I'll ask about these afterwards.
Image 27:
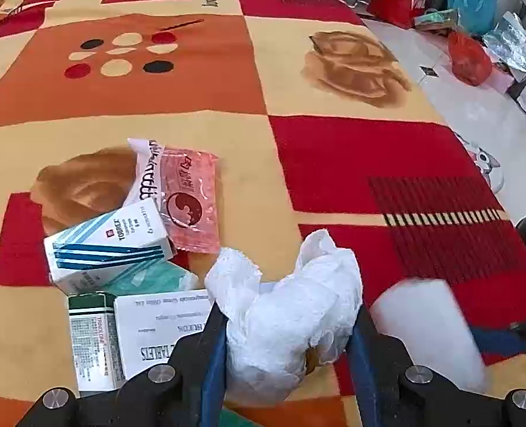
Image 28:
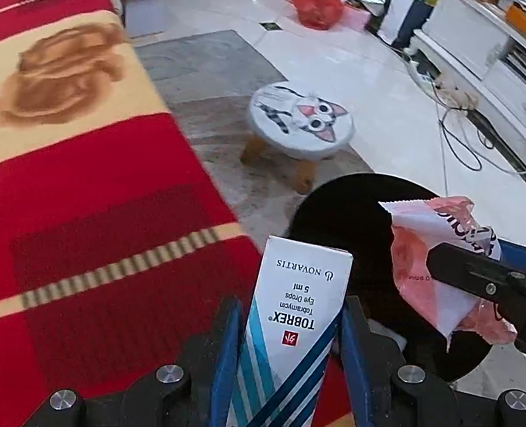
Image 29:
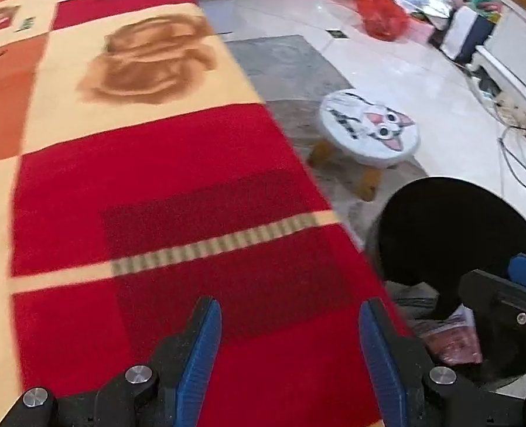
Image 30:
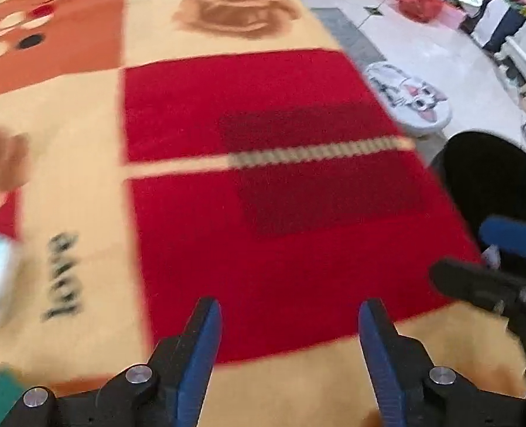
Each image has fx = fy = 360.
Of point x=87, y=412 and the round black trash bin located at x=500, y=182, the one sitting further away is the round black trash bin located at x=500, y=182.
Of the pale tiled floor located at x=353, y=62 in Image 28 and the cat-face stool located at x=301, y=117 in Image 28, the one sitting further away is the pale tiled floor.
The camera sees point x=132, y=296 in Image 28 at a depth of 208 millimeters.
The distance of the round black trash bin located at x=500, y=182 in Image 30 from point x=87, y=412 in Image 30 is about 468 millimeters.
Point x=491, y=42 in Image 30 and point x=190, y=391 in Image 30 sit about 2022 millimeters from each other.
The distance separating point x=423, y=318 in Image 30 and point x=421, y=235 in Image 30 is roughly 64 millimeters.
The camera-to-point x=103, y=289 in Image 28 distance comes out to 206 millimeters.
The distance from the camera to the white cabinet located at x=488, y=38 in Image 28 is 1181 millimeters.
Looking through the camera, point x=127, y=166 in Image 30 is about 242 millimeters away.
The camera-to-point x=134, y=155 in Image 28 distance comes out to 273 millimeters.
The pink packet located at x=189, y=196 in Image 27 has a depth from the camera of 249 millimeters.
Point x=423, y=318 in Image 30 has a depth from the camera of 209 millimeters.
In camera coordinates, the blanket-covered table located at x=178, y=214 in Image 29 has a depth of 245 millimeters.
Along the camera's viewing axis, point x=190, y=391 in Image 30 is 81 millimeters out.
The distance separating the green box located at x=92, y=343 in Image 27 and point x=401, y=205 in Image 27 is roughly 262 millimeters.
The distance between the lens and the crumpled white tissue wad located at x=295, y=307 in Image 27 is 105 millimeters.
